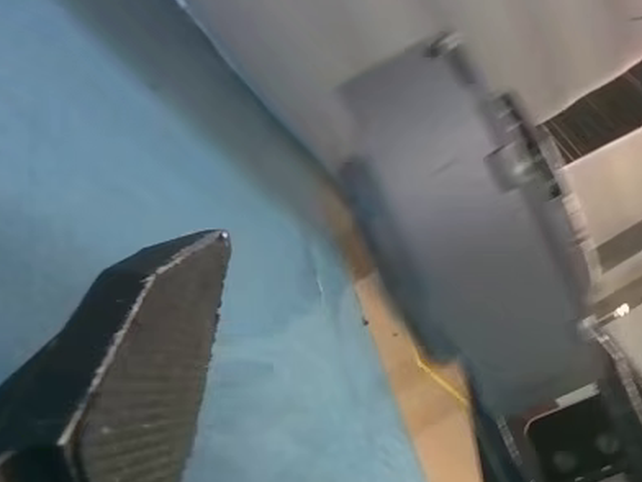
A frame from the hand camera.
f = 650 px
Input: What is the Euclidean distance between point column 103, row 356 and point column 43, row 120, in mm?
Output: 265
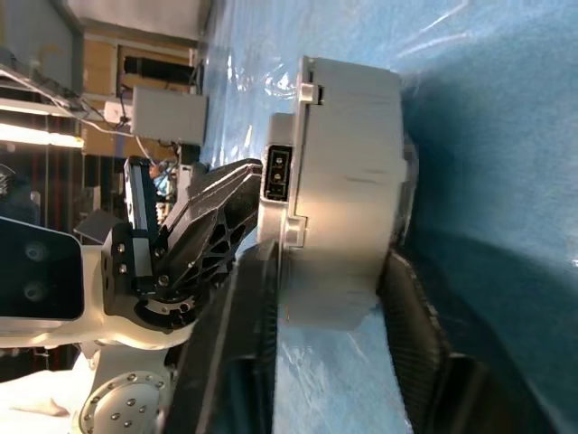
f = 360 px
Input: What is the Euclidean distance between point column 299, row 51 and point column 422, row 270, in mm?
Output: 212
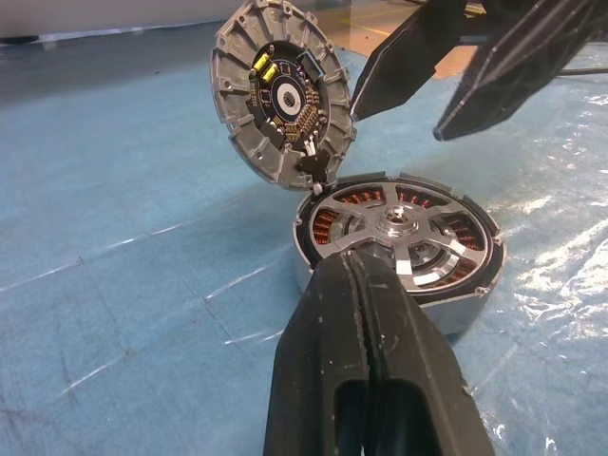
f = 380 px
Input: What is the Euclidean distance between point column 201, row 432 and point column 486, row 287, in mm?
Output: 117
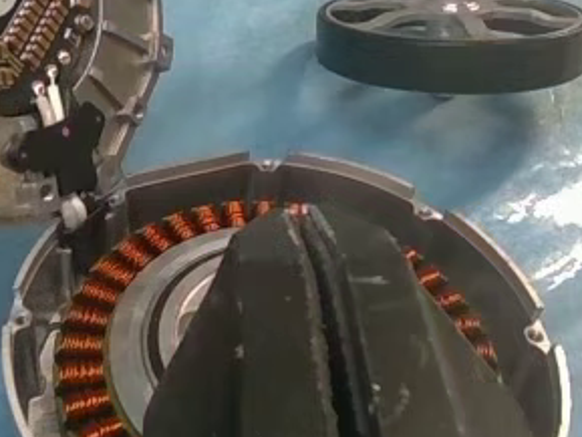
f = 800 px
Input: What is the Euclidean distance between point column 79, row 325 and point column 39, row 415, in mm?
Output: 18
